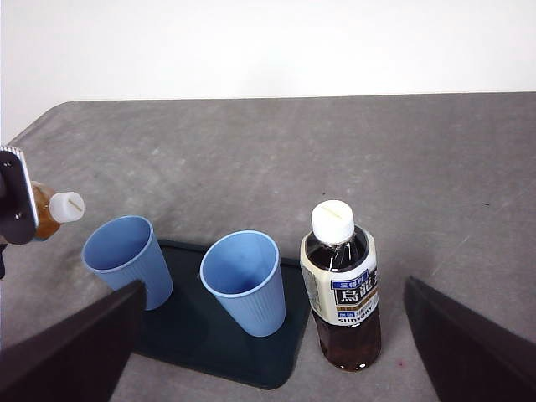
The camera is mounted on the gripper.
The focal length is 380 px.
Horizontal and vertical move so the jaws point at the tray at <188, 332>? Give it in cm. Use signs: + is right and up. -10.3, -24.1
Please estimate the fingertips' distance from the blue cup at <121, 251>. Give it in cm. 40.5
What is the lateral distance, with direction, from the gripper tips to the dark bottle at <337, 253>? Give it in cm. Positive means right. 4.7
Camera distance of the tray at <188, 332>? Give it in cm. 45.4
tcp to the dark bottle at <337, 253> along the approach axis, how far
Give it in cm. 14.6
